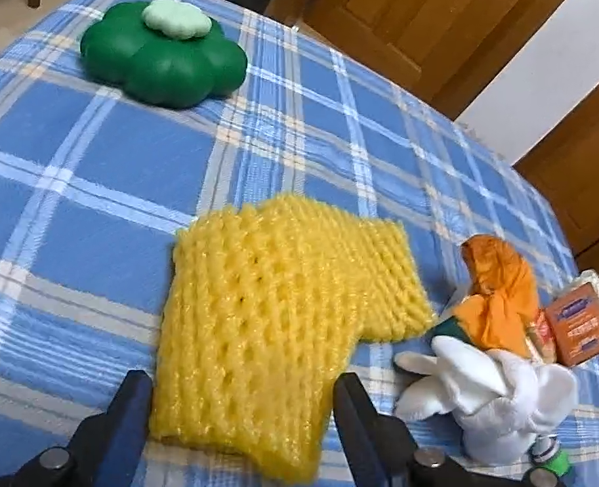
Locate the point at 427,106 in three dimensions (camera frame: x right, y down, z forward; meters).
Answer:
(0.137, -0.144, 0.394)

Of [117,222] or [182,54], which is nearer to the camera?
[117,222]

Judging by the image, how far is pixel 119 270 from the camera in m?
0.134

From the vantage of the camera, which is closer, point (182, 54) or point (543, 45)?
point (182, 54)

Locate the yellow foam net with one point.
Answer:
(279, 328)

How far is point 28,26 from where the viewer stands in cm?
99.3

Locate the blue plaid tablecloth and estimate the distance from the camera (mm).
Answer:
(3, 210), 121 mm

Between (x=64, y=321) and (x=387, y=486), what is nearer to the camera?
(x=387, y=486)

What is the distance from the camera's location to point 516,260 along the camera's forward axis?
200 millimetres

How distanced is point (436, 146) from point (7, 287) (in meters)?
0.340

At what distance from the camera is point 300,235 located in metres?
0.147

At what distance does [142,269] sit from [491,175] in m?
0.367

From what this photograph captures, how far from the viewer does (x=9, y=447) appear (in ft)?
0.273

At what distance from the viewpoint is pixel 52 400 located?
0.323 feet

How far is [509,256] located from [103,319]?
19.7 cm

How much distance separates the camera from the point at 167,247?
150 mm

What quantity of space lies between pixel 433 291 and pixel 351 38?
1986mm

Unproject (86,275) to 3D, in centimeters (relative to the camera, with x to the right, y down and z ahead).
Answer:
(-7.4, 1.0, 12.7)

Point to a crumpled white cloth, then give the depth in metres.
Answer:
(489,394), 0.146 metres

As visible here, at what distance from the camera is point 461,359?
149 millimetres
